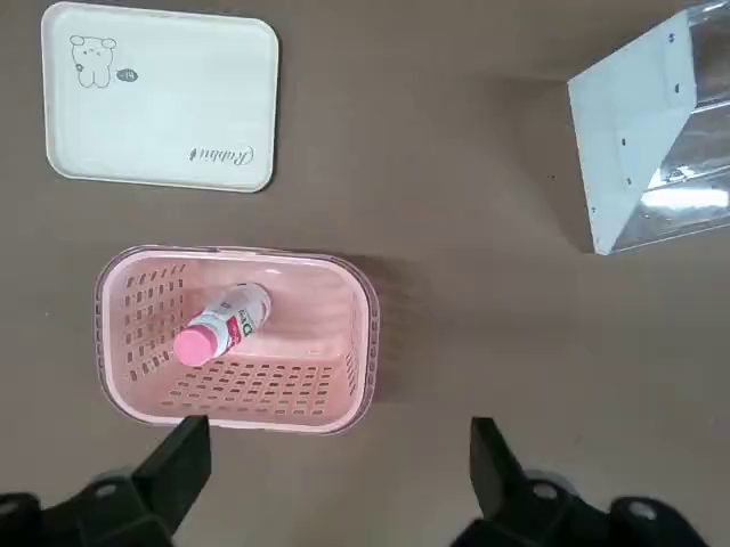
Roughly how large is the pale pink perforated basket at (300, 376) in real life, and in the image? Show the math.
Physical span ≈ 29.7 cm
Edge pixels: (96, 329), (376, 346)
Span in the image = √((376 - 96)² + (346 - 329)²) = 281 px
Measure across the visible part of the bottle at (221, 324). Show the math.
Physical span ≈ 5.4 cm
Edge pixels: (207, 305), (236, 343)
Span in the image = √((236 - 207)² + (343 - 305)²) = 48 px
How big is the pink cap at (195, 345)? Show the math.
Physical span ≈ 4.1 cm
Edge pixels: (175, 352), (216, 339)
Span in the image = √((216 - 175)² + (352 - 339)²) = 43 px
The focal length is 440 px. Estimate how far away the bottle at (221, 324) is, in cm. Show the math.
Depth = focal length × physical span / span in the image = 440 × 5.4 / 48 = 49.5 cm
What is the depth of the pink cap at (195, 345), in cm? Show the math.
Depth = focal length × physical span / span in the image = 440 × 4.1 / 43 = 42.0 cm
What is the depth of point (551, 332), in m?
0.643
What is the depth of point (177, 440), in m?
0.120
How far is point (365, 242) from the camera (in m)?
0.623
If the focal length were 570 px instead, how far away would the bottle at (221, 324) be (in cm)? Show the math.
Depth = focal length × physical span / span in the image = 570 × 5.4 / 48 = 64.1 cm
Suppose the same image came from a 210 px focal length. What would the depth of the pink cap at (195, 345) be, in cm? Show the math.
Depth = focal length × physical span / span in the image = 210 × 4.1 / 43 = 20.0 cm
